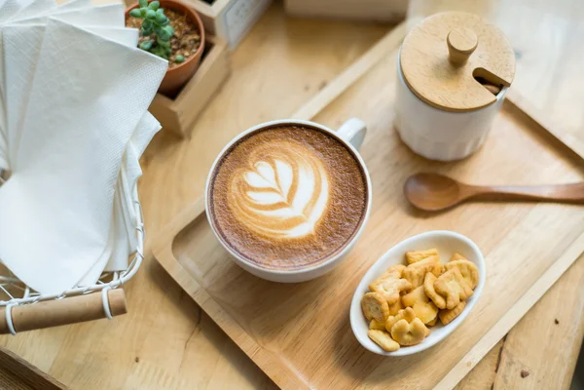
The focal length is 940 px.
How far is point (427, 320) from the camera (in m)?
0.597
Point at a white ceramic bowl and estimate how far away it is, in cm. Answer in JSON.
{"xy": [398, 257], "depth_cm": 62.4}
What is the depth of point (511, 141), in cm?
67.3
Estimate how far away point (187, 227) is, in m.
0.653
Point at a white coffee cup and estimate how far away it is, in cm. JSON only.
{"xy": [317, 270], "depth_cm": 59.1}
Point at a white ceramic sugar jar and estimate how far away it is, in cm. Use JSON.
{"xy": [451, 84], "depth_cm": 61.0}
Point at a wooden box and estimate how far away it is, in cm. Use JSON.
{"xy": [194, 90], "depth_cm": 67.5}
